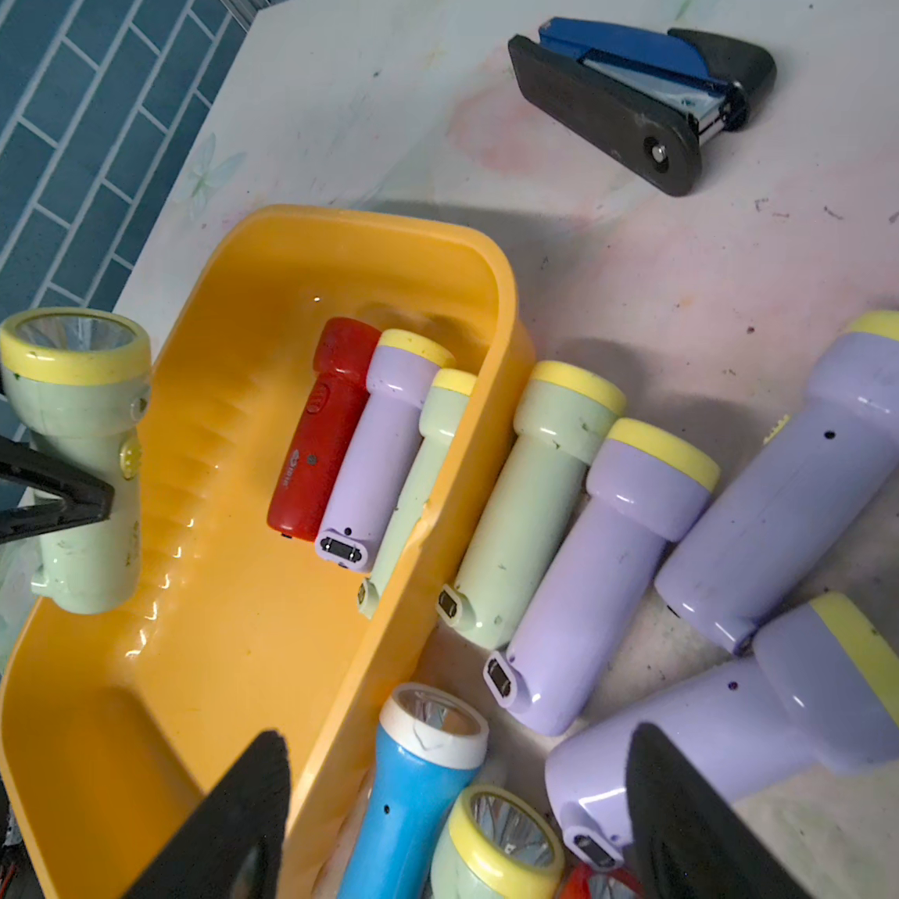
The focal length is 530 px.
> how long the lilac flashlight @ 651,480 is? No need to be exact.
around 12 centimetres
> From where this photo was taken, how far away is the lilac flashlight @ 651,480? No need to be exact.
I'd estimate 20 centimetres.
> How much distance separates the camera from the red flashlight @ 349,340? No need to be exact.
Estimated at 30 centimetres.
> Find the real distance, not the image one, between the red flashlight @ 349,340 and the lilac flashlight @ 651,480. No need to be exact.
Just about 18 centimetres.
